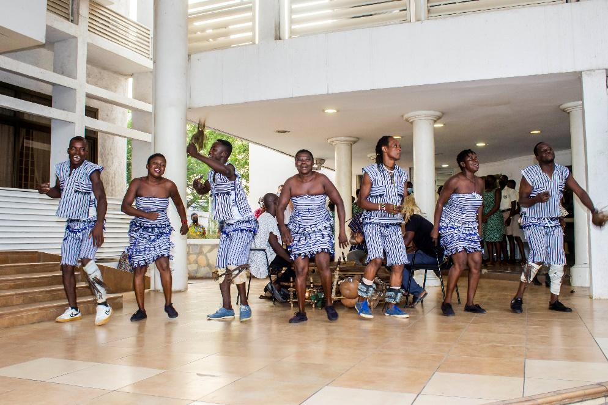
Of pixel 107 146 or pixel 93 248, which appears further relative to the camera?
pixel 107 146

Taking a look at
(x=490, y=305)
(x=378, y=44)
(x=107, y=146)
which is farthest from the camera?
(x=107, y=146)

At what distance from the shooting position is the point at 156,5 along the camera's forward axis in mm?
8953

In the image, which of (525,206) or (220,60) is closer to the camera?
(525,206)

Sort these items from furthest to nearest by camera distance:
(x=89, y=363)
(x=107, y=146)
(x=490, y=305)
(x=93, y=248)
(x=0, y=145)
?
(x=107, y=146) > (x=0, y=145) > (x=490, y=305) > (x=93, y=248) > (x=89, y=363)

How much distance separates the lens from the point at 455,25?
785 centimetres

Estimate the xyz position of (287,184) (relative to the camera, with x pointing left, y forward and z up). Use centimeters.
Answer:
(17, 569, 19)

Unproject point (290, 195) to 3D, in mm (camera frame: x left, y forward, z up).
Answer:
(133, 5707, 68)

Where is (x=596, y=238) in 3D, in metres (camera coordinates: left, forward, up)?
(-3.79, 7.31, -0.47)

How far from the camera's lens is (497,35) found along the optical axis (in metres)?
7.66

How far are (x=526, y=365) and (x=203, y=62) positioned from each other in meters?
7.32

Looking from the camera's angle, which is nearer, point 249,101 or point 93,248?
point 93,248

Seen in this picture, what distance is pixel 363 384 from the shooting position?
3188 millimetres

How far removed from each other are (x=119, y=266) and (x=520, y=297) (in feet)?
22.1

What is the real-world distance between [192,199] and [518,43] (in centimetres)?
2922

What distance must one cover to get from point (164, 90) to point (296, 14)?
240 cm

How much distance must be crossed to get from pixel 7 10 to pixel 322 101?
4499mm

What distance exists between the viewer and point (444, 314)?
5996 mm

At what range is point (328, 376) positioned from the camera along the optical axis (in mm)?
3379

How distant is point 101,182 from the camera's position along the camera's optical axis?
574 centimetres

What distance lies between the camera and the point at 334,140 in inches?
502

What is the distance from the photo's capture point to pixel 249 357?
395cm

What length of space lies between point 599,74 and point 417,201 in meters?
3.42
